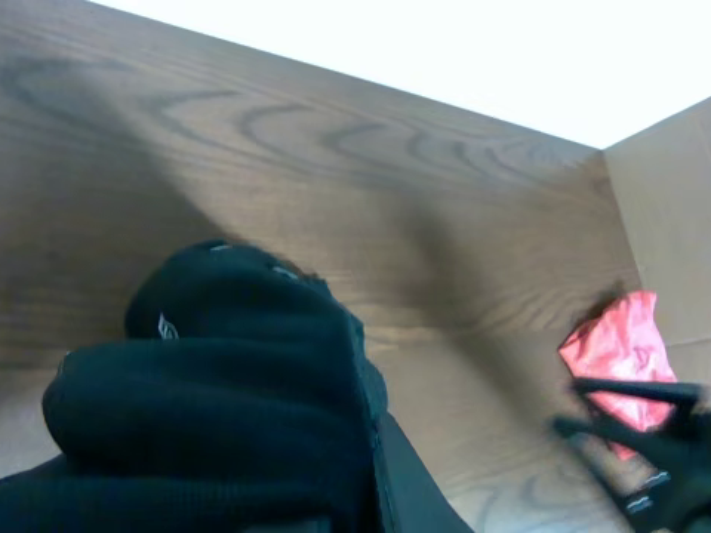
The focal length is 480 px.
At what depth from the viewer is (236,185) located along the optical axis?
1.564 ft

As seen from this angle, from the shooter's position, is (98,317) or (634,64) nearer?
(98,317)

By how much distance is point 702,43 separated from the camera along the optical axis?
684 mm

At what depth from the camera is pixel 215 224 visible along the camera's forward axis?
1.484 feet

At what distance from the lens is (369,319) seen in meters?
0.525

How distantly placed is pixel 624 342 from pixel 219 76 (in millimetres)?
678

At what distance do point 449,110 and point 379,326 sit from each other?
1.223ft

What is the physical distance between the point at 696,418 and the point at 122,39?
0.552 meters

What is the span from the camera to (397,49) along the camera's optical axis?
0.585 metres

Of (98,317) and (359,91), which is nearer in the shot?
(98,317)

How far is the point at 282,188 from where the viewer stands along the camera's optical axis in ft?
1.664

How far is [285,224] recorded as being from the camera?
0.497 m

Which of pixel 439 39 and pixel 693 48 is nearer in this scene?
pixel 439 39

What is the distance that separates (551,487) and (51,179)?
0.654 metres

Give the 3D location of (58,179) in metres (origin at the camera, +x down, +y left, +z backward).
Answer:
(-0.070, 0.240, -0.385)

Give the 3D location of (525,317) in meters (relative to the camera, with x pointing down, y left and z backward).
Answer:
(0.073, -0.241, -0.683)

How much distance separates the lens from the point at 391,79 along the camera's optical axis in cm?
64.2
